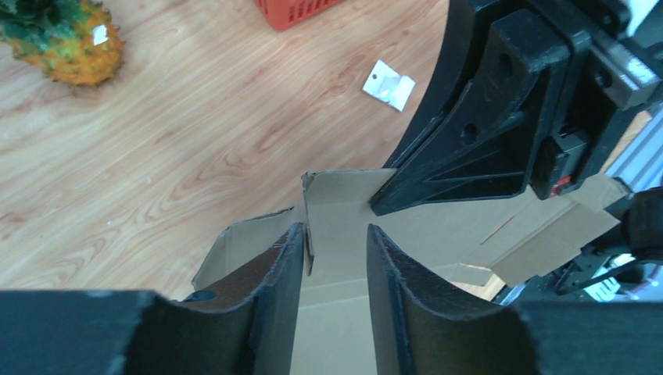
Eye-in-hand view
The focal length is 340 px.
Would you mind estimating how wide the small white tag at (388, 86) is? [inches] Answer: Maybe 2.5in.
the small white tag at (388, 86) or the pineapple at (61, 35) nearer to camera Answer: The pineapple is nearer.
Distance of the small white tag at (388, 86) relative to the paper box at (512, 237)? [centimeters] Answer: Approximately 28.0cm.
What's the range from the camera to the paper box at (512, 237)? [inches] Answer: 11.5in from the camera.
